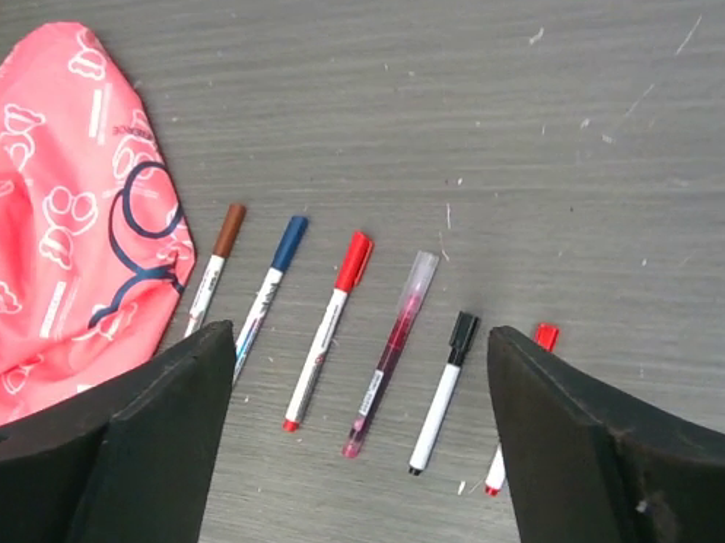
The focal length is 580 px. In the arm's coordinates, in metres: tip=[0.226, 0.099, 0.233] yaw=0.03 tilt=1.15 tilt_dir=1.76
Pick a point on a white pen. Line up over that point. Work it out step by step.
White pen: at (467, 323)
Spot straight below the gripper: (484, 377)
Gap right in the picture ≈ -0.007 m
Gap up in the picture ≈ 0.032 m
Picture right, in the arm's axes = (cos(yaw), sin(yaw)) = (cos(0.03), sin(0.03)) = (1.000, 0.030)
Picture up, in the arm's axes = (-sin(yaw), cos(yaw)) = (-0.030, 1.000)
Move = gap right * picture right + gap up * picture up = -0.007 * (1.000, 0.030) + 0.032 * (-0.030, 1.000) = (-0.008, 0.032) m
Target = tip + move = (0.226, 0.099) + (-0.008, 0.032) = (0.218, 0.131) m
Distance to move = sqrt((-0.008)^2 + 0.032^2) = 0.033 m
Lined up already (within 0.02 m)? 0.033 >= 0.02, so no
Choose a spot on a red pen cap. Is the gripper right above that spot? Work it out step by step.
Red pen cap: at (361, 247)
Spot straight below the gripper: (484, 377)
Gap right in the picture ≈ -0.076 m
Gap up in the picture ≈ 0.087 m
Picture right, in the arm's axes = (cos(yaw), sin(yaw)) = (cos(0.03), sin(0.03)) = (1.000, 0.030)
Picture up, in the arm's axes = (-sin(yaw), cos(yaw)) = (-0.030, 1.000)
Move = gap right * picture right + gap up * picture up = -0.076 * (1.000, 0.030) + 0.087 * (-0.030, 1.000) = (-0.079, 0.085) m
Target = tip + move = (0.226, 0.099) + (-0.079, 0.085) = (0.147, 0.184) m
Distance to move = sqrt((-0.079)^2 + 0.085^2) = 0.116 m
Lined up (within 0.02 m)? 0.116 >= 0.02, so no
